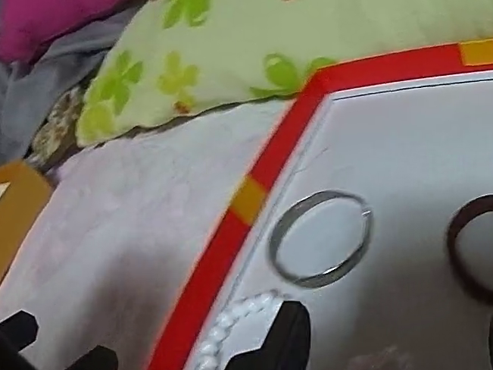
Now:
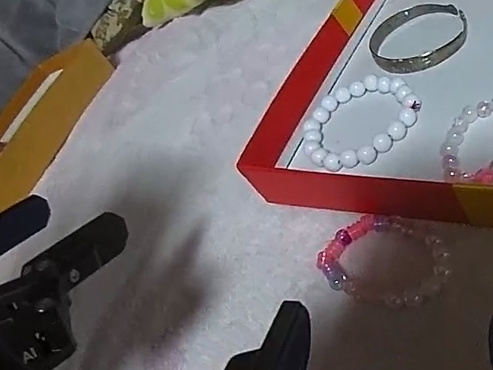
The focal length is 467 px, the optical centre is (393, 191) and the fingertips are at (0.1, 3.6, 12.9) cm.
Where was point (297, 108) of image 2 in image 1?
[192, 326]
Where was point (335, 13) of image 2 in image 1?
[235, 201]
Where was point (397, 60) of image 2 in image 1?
[294, 276]
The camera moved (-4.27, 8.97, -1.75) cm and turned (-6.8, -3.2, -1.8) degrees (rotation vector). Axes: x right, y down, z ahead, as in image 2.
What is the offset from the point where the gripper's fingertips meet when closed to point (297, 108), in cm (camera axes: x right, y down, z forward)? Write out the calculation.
Same point in image 1: (192, 326)
Lens distortion: too large to triangulate
Depth by eye ~ 26.2 cm
Right of the camera ~ -5.5 cm
Down from the camera ~ -4.8 cm
Offset = (right, down, depth) - fingertips = (-5.5, -4.8, 26.2) - (0.1, 3.6, 12.9) = (-5.6, -8.4, 13.3) cm
Is that point where the fingertips would close? no
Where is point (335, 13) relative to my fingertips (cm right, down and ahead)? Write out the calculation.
Same point in image 1: (235, 201)
Lens distortion: too large to triangulate
Depth by eye ~ 29.1 cm
Right of the camera ~ -3.8 cm
Down from the camera ~ -11.8 cm
Offset = (right, down, depth) - fingertips = (-3.8, -11.8, 29.1) - (0.1, 3.6, 12.9) = (-3.9, -15.4, 16.2) cm
Is that point where the fingertips would close? no
